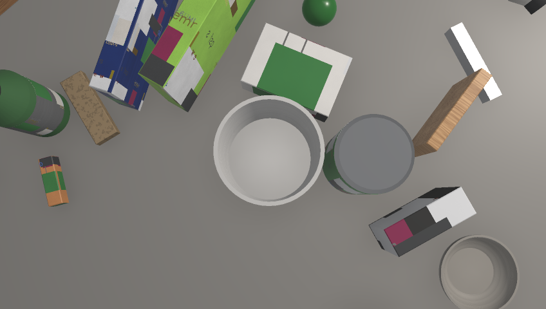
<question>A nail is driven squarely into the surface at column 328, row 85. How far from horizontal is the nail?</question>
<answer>90 degrees</answer>
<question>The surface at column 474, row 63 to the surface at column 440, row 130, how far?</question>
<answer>12cm</answer>
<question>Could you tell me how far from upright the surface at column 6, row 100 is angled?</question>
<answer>31 degrees</answer>
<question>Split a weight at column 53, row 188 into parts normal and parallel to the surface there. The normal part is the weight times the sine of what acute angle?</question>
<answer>90 degrees</answer>
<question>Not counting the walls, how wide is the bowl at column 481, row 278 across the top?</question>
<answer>8cm</answer>
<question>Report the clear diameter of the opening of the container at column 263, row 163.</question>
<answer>10cm</answer>
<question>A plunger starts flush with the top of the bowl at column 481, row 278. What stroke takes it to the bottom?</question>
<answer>2cm</answer>
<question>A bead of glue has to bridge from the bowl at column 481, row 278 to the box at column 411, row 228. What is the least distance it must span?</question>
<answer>3cm</answer>
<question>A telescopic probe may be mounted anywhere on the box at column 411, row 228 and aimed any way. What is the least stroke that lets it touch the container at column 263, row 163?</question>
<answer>8cm</answer>
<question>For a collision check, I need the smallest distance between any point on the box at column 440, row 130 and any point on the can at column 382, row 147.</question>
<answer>2cm</answer>
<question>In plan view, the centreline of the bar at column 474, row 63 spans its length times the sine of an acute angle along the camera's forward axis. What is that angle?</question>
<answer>64 degrees</answer>
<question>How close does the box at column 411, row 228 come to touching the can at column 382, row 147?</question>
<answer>3cm</answer>
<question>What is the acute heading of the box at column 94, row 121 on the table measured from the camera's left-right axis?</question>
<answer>58 degrees</answer>
